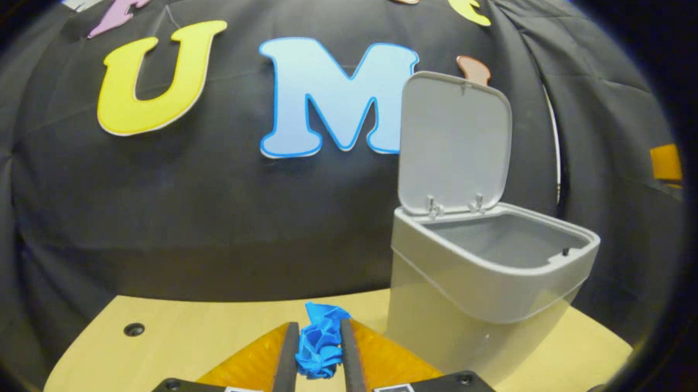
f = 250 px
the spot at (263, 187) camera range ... 47.4 centimeters.
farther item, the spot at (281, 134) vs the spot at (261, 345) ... The spot at (281, 134).
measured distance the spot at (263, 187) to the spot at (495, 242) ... 46.8 centimeters.
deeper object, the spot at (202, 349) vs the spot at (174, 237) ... The spot at (174, 237).
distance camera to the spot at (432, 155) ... 32.2 centimeters.
